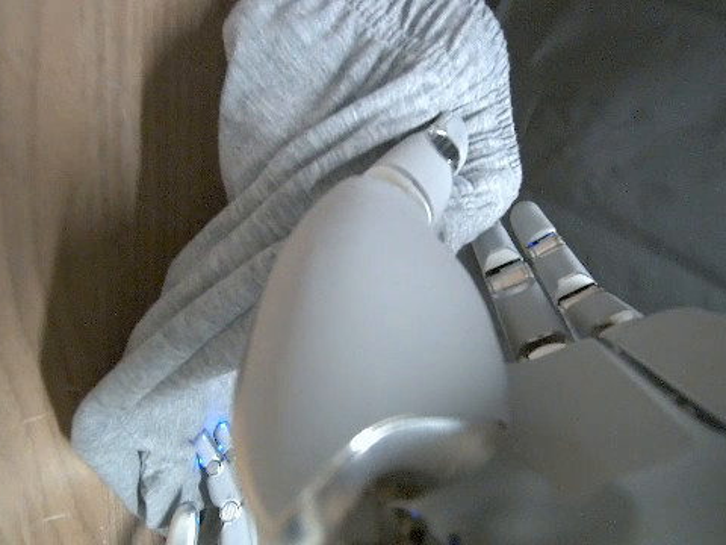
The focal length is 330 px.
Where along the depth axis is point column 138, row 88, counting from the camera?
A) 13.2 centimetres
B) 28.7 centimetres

A

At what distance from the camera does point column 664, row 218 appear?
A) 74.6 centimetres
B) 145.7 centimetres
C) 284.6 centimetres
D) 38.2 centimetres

D

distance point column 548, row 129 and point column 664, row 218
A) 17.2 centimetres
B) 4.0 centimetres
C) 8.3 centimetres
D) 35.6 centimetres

A

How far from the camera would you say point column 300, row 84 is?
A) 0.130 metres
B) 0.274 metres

A

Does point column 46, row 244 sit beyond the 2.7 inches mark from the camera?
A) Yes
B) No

A

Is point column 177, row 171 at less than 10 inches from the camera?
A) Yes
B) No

A

